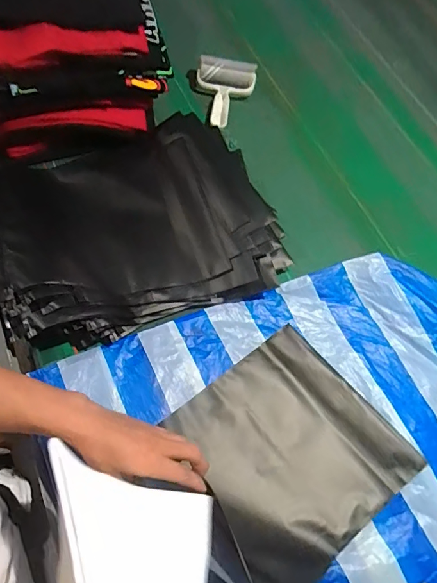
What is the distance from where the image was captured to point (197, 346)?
2.056ft

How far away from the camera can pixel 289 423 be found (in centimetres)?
59.7

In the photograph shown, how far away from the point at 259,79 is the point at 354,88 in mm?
190

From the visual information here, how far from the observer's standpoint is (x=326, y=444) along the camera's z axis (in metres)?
0.590

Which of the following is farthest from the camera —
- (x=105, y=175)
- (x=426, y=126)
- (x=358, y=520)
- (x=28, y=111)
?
(x=426, y=126)

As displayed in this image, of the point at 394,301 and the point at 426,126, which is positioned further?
the point at 426,126

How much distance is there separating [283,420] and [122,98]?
575 millimetres

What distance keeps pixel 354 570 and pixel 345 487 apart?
9.4 cm

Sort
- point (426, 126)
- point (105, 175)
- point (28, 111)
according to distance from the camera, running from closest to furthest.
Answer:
point (28, 111) → point (105, 175) → point (426, 126)

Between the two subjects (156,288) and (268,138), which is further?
(268,138)

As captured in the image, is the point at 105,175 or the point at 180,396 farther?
the point at 105,175

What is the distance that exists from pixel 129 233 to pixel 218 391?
0.949 ft

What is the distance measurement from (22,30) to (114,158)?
22.8 cm

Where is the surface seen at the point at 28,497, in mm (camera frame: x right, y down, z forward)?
(-230, 249, 466)

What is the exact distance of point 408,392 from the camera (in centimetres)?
64.1

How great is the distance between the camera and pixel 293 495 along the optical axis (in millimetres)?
549

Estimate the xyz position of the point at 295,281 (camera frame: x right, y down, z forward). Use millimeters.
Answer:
(115, -12, 695)

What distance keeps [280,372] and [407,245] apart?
1.848 feet

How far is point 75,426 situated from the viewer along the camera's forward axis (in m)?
0.418

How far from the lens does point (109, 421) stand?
1.446 ft

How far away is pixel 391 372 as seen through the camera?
2.144 ft

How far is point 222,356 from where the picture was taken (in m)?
0.628

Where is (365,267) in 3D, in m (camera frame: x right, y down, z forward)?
(0.221, -0.034, 0.699)
